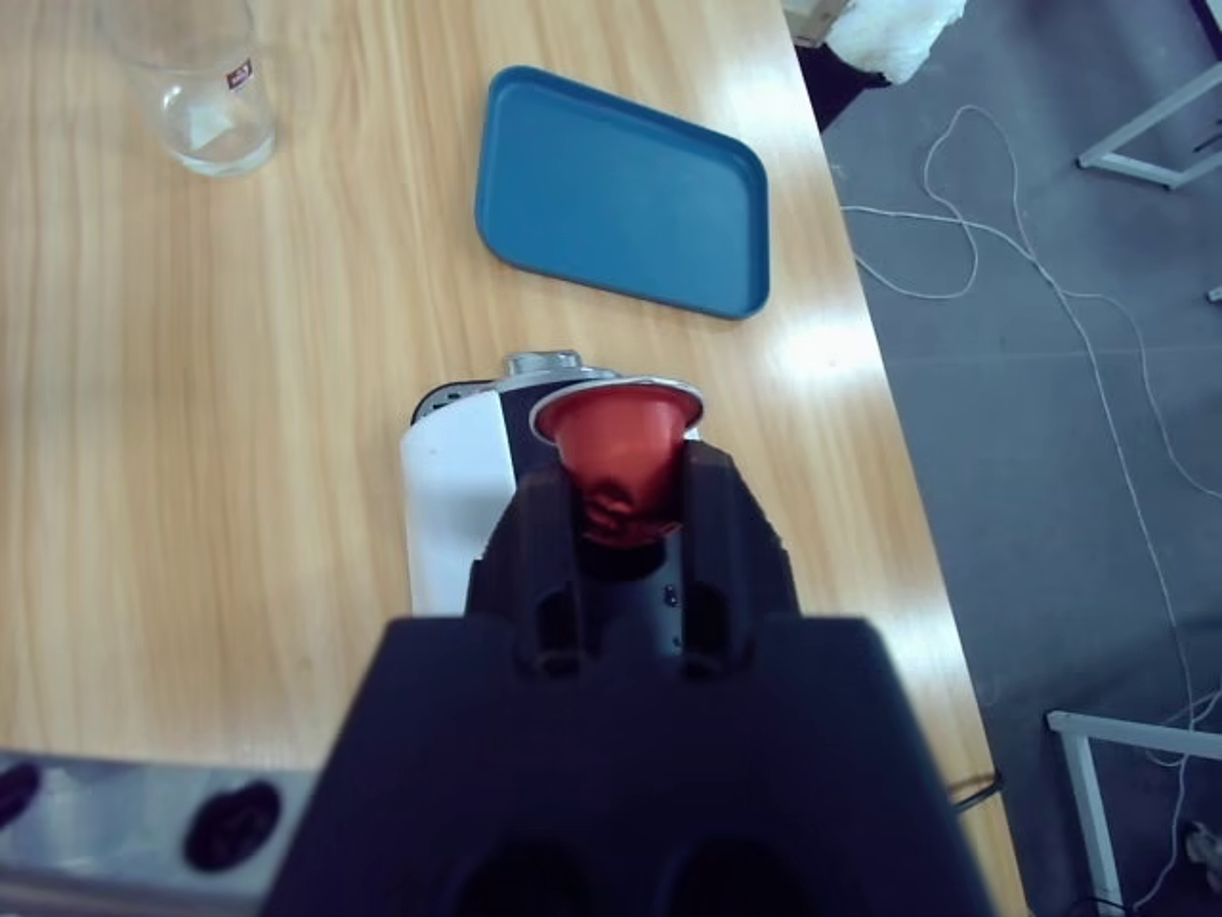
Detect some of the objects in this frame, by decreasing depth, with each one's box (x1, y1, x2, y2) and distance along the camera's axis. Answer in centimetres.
- white metal frame: [1077, 63, 1222, 189], 210.8 cm
- white metal frame: [1046, 711, 1222, 906], 140.9 cm
- blue tray: [475, 67, 769, 319], 42.9 cm

